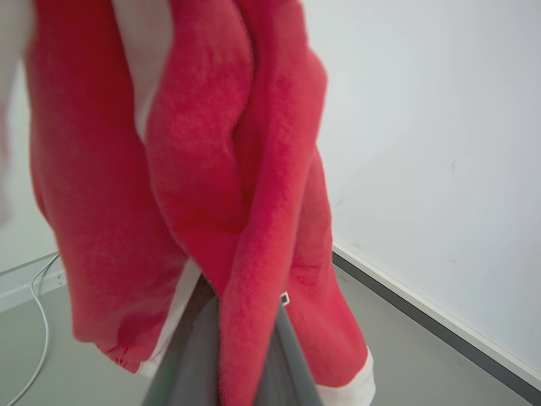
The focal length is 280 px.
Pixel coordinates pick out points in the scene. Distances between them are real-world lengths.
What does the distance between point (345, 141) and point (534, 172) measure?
0.357 meters

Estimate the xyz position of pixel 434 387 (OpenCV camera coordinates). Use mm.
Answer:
(321, 360, 535)

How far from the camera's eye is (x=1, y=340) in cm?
41.9

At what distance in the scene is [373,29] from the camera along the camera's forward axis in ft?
1.908

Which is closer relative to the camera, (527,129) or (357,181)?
(527,129)

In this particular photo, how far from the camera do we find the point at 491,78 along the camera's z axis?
467 mm

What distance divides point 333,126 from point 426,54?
242 mm

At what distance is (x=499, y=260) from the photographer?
52.9 centimetres

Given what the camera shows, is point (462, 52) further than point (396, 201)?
No

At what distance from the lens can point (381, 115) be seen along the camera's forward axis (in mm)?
625

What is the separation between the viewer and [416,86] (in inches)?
21.90

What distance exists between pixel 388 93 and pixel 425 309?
492 millimetres

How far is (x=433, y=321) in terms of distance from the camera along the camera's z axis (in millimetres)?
656

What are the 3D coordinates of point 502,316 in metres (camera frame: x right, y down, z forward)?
(0.447, 0.219, 0.548)

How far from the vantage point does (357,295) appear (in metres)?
0.729

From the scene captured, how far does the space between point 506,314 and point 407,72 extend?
497mm

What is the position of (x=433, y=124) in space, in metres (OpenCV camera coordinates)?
(0.299, -0.145, 0.552)

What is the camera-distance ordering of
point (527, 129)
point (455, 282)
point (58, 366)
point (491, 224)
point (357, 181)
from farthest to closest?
point (357, 181) → point (455, 282) → point (491, 224) → point (527, 129) → point (58, 366)

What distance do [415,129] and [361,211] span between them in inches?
9.23

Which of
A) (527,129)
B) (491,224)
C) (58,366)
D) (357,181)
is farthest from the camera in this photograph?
(357,181)

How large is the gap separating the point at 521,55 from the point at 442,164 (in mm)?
195

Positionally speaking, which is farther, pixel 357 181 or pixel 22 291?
pixel 357 181

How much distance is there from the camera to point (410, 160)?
0.603 m
